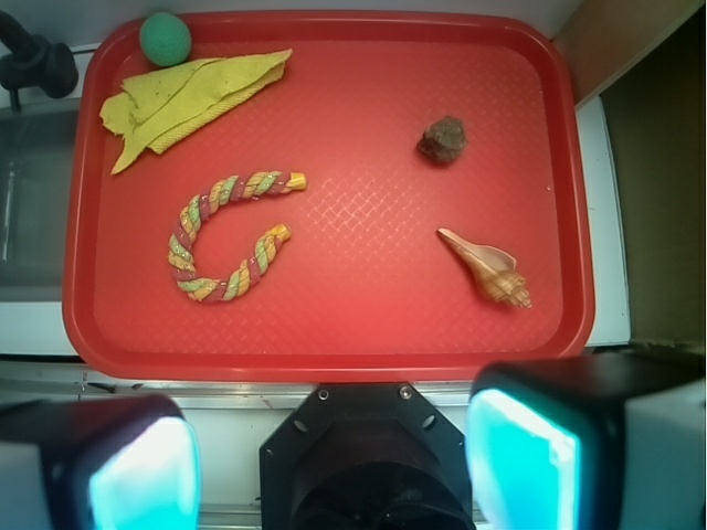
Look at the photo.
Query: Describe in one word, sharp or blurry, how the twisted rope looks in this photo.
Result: Sharp
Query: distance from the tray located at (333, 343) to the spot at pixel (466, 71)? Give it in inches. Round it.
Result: 10
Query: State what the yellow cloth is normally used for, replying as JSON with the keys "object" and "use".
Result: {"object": "yellow cloth", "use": "wiping and cleaning surfaces"}
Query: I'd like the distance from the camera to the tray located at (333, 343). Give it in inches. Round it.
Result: 11
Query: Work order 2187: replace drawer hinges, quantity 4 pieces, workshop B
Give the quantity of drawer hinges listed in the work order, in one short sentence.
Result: The work order lists 4 pieces.
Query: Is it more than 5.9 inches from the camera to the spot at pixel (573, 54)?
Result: Yes
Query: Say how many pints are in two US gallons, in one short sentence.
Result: Two US gallons contain 16 US pints.
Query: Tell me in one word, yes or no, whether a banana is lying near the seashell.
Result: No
